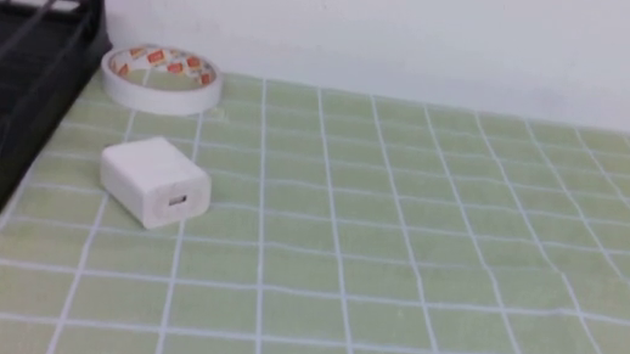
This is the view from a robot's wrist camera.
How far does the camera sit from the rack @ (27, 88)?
19.7 in.
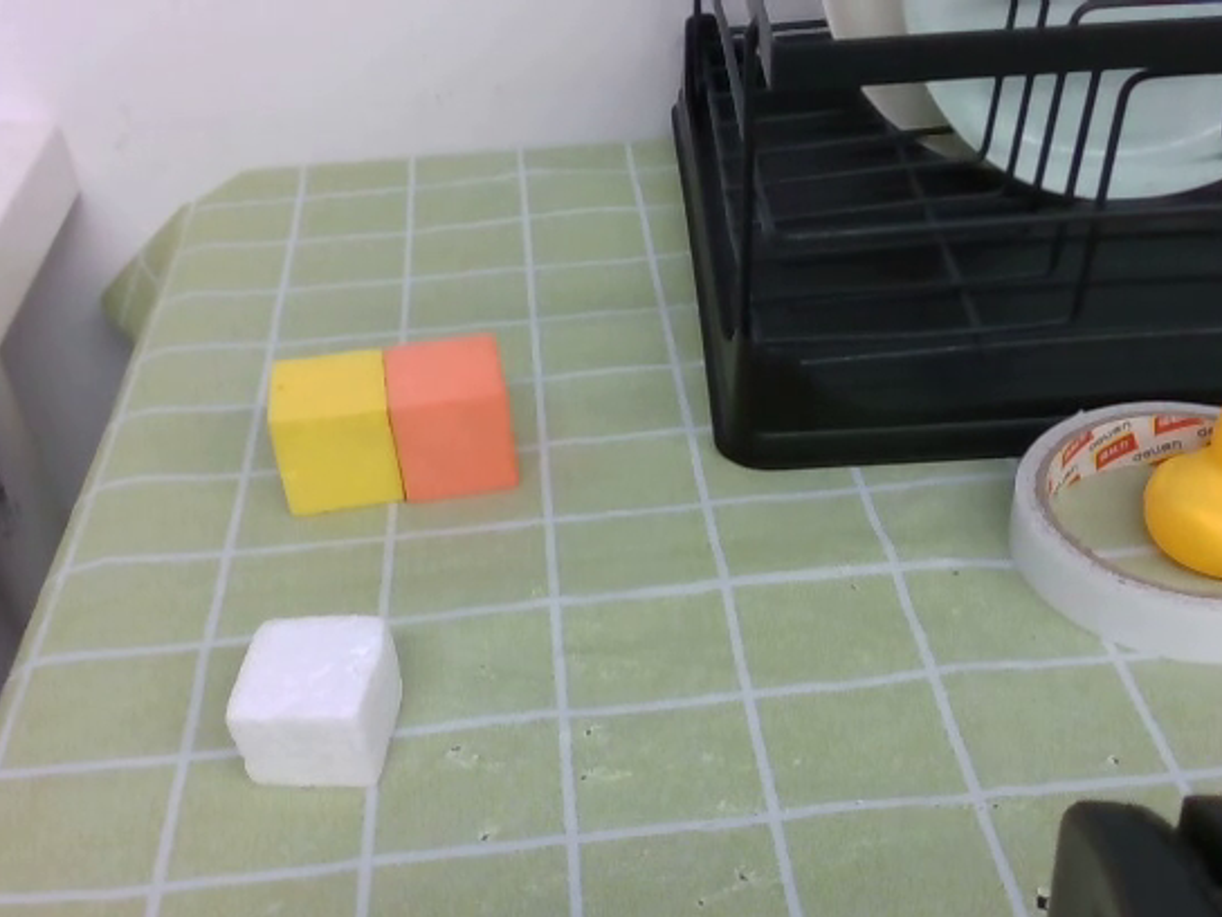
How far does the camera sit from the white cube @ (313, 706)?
13.4 in.
